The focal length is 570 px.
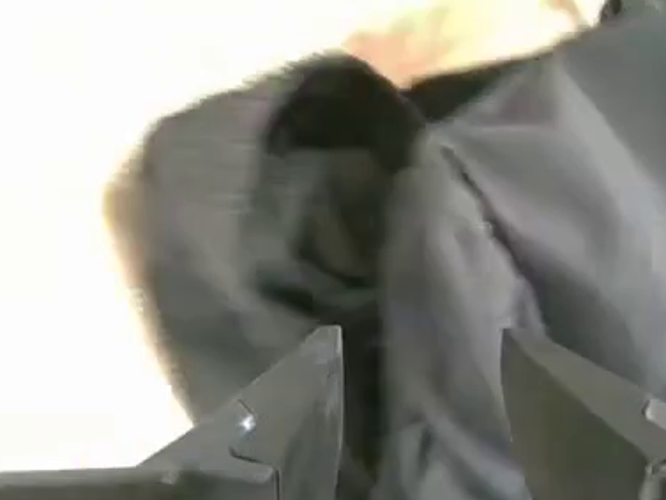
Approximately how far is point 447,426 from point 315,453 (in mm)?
117

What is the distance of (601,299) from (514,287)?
1.13 inches

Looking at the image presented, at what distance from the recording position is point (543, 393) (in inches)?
3.27

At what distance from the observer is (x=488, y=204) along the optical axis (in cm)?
19.5

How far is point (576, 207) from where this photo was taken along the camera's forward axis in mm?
193

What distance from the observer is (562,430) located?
0.077 metres

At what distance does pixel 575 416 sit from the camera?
0.240 ft

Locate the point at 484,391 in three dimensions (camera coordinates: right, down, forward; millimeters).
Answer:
(49, 45, 180)

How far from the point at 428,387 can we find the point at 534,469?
0.326ft

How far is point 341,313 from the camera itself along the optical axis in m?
0.212

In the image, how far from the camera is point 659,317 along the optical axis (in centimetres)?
18.5

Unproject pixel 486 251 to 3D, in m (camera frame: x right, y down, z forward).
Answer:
(0.052, 0.001, 0.191)

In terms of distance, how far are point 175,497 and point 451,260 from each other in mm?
159

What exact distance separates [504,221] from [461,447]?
0.249 feet

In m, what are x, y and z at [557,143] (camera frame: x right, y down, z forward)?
(0.080, -0.038, 0.199)

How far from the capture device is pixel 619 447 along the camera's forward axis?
0.063 meters

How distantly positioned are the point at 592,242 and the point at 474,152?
5.1cm

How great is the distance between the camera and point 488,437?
7.00 inches
